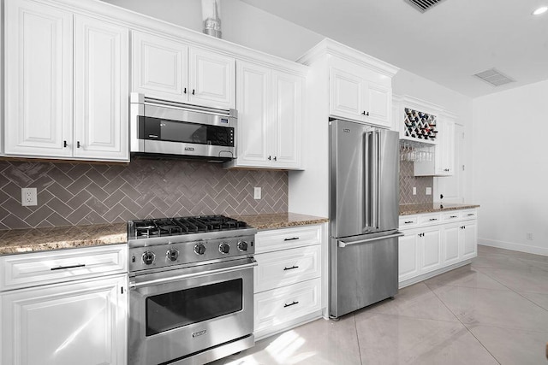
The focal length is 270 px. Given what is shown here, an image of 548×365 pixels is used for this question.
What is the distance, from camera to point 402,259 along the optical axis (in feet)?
11.0

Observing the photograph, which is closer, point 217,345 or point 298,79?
point 217,345

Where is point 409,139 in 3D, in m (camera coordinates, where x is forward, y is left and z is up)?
(4.08, -2.03, 0.64)

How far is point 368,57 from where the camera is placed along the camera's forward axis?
288 cm

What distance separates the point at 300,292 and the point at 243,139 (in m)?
1.48

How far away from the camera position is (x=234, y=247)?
2.03 meters

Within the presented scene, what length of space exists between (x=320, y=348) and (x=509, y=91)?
246 inches

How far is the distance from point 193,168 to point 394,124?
2.95 metres

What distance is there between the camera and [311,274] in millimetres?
2525

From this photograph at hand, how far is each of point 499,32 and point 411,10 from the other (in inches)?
55.1

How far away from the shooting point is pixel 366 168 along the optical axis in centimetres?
277

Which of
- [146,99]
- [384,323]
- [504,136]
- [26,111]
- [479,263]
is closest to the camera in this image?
[26,111]

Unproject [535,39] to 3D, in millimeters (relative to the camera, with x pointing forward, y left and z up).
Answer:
(3582, -3432, 1876)

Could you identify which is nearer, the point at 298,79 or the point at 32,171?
the point at 32,171

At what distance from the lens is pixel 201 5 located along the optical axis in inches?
102

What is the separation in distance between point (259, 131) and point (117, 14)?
135cm

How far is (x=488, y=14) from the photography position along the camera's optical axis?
9.97 ft

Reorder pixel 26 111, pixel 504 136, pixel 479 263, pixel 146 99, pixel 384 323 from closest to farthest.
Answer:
pixel 26 111 < pixel 146 99 < pixel 384 323 < pixel 479 263 < pixel 504 136

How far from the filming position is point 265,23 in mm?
3051

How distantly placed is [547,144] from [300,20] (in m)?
5.07

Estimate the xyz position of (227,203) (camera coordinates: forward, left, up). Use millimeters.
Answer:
(2754, 471, -207)

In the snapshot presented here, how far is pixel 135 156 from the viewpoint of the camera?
7.08 ft

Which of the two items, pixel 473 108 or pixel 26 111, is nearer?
pixel 26 111
